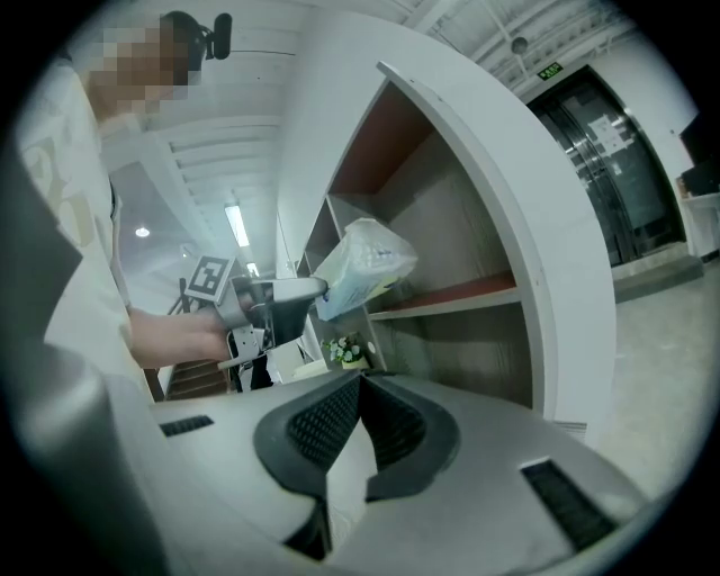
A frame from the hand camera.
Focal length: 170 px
- pack (x, y): column 362, row 267
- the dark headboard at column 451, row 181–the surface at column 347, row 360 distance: not in this picture
- estimated depth of the surface at column 263, row 161: 153.1 cm
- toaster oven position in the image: no toaster oven in view
